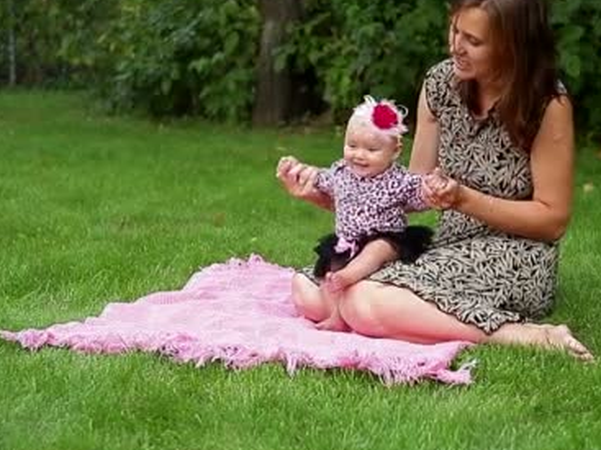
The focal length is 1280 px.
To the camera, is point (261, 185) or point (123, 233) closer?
point (123, 233)

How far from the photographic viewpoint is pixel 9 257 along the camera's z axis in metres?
4.85

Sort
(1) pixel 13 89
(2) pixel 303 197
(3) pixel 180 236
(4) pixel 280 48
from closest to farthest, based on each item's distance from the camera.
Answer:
(2) pixel 303 197, (3) pixel 180 236, (4) pixel 280 48, (1) pixel 13 89

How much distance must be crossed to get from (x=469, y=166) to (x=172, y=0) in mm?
7449

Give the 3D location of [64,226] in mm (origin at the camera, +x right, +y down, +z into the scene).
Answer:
(-1010, 7, 5554)

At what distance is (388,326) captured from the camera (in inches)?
141

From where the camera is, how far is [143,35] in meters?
10.9

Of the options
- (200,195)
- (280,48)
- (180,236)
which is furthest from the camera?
(280,48)

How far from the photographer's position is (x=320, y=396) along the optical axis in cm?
305

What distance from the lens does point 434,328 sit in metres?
3.54

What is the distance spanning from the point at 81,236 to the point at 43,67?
10692mm

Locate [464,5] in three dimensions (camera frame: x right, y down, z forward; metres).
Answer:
(0.46, -0.61, 3.58)

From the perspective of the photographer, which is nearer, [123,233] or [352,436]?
[352,436]

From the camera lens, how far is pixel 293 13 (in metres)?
9.74

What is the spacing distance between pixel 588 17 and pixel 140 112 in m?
4.24

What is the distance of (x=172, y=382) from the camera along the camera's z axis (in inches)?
125

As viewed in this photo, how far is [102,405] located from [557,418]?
105 cm

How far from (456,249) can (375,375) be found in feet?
2.28

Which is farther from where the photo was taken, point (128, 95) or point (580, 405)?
point (128, 95)

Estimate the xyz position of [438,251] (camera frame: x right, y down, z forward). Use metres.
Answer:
(0.41, 0.08, 3.81)

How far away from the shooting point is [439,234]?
13.1 feet

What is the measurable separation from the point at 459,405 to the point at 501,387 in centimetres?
19

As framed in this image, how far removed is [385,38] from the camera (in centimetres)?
886
